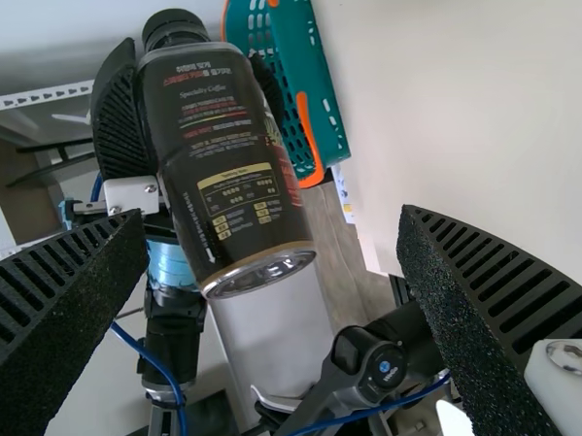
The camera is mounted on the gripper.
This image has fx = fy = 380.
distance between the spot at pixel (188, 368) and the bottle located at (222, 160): 30 cm
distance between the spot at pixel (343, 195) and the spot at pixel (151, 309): 94 cm
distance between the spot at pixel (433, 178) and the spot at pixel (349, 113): 18 cm
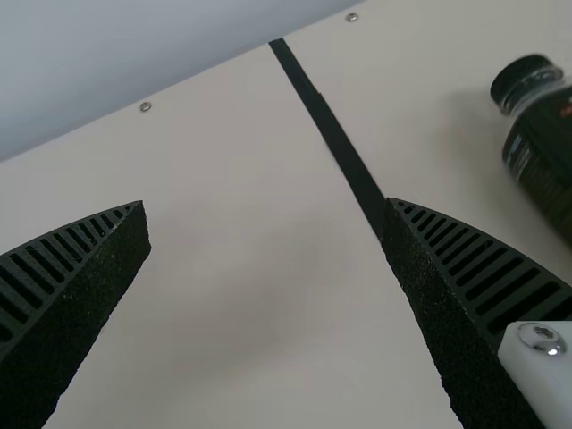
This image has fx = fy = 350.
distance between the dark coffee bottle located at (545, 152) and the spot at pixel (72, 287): 24 cm
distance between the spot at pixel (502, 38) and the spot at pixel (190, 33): 34 cm
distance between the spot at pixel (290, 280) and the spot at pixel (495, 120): 21 cm
